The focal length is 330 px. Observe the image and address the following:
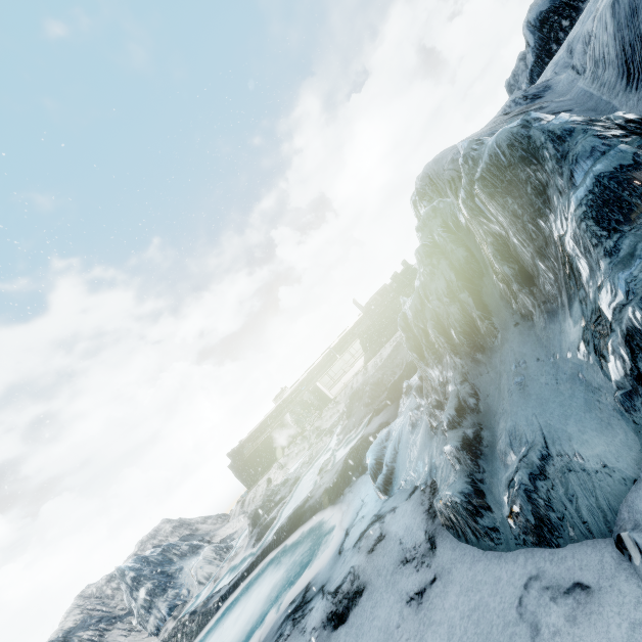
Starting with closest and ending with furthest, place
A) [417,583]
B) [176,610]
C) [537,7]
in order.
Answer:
[417,583] < [537,7] < [176,610]

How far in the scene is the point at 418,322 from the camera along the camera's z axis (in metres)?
6.77

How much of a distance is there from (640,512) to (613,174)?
128 inches

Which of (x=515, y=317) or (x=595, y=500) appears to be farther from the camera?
(x=515, y=317)

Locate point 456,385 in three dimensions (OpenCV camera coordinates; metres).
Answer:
(2.36, 1.13, 5.65)

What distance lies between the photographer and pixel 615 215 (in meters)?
3.11

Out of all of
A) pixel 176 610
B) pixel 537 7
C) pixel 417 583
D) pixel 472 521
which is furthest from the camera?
pixel 176 610

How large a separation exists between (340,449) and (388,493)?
11765 millimetres

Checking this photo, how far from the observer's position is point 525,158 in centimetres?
399

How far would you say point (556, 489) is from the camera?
388cm

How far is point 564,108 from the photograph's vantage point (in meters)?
6.41

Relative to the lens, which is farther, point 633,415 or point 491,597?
point 491,597

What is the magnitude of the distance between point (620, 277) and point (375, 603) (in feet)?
20.6

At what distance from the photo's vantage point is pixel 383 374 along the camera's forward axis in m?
21.3

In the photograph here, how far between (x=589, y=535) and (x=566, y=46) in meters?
10.9

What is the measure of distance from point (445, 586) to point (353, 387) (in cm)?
2898

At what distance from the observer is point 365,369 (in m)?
34.1

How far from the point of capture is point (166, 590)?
75.1 feet

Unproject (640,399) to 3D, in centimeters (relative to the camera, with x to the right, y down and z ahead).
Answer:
(309, 76, 314)

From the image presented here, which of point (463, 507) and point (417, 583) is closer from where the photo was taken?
point (463, 507)

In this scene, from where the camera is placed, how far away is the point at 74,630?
22.5m

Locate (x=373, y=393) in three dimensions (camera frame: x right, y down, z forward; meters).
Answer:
(3.37, 4.58, 20.72)

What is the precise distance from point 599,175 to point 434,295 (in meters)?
3.42
